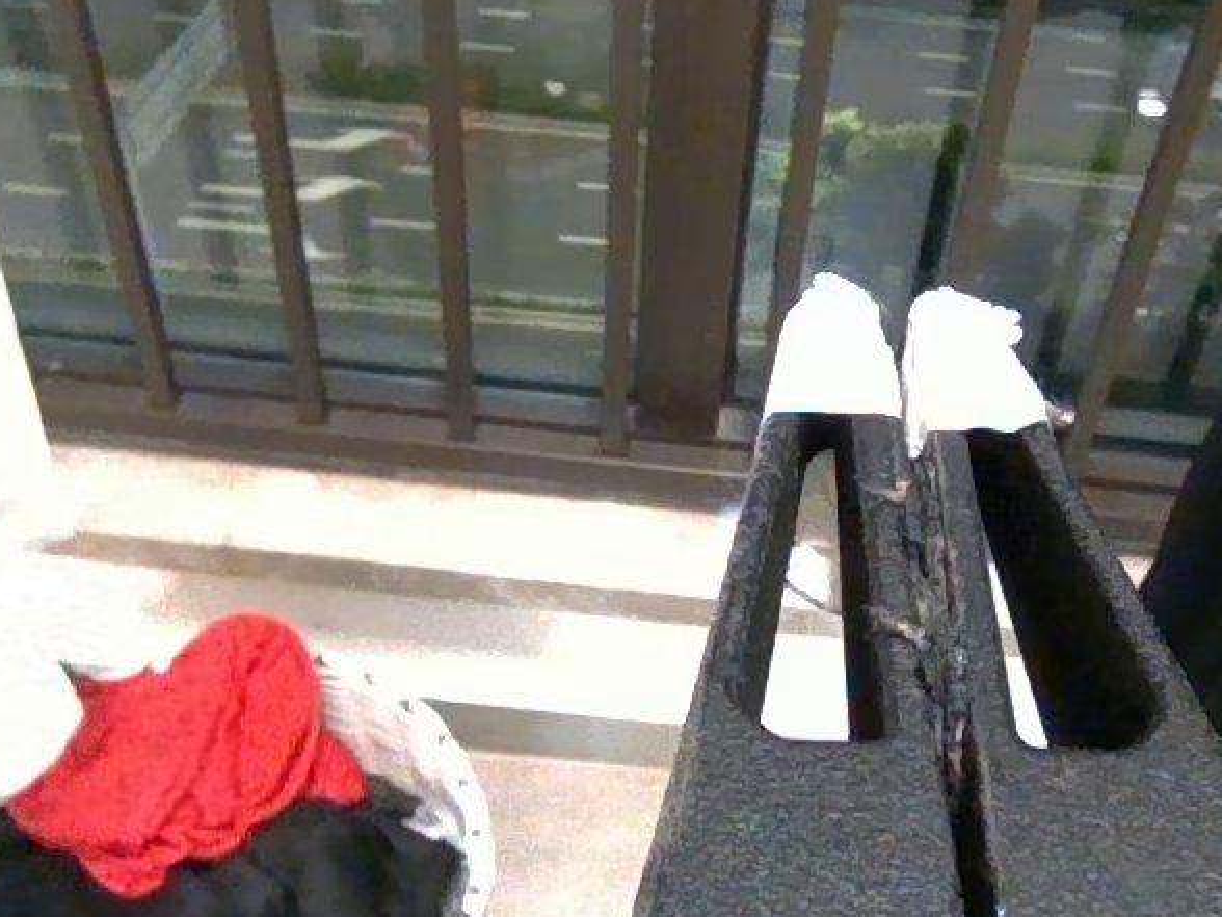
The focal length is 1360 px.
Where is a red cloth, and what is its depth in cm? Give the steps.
Location: (196, 753)
Opposite edges: (133, 676), (217, 860)
Apparent size = √((217 - 133)² + (860 - 676)²) = 202 px
Physical size ≈ 12.6 cm
Distance = focal length × physical size / apparent size = 1360 × 12.6 / 202 = 84.8 cm
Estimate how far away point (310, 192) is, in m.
1.058
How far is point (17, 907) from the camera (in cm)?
79.8
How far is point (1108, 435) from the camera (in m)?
1.131
